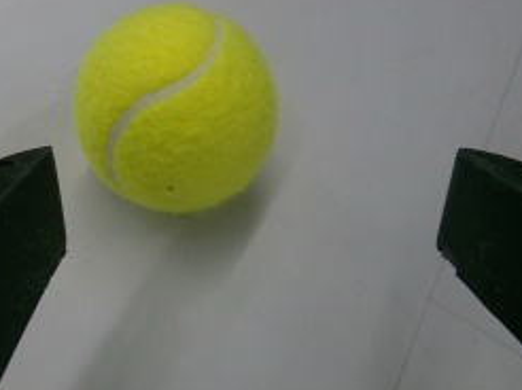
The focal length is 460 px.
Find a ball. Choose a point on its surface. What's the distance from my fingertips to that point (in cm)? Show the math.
Where the fingertips would meet: at (243, 192), depth ≈ 10.8 cm
Ball: at (177, 107), depth ≈ 12.4 cm
Forward = object depth - fingertip depth = 12.4 - 10.8 = 1.6 cm
Right of the fingertips ≈ -1.7 cm
Down from the fingertips ≈ -2.4 cm
Total distance = √(forward² + right² + down²) = √(1.6² + (-1.7)² + (-2.4)²) = 3.3 cm
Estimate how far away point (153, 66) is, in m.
0.125
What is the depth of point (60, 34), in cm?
21.1
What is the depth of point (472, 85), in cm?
23.8
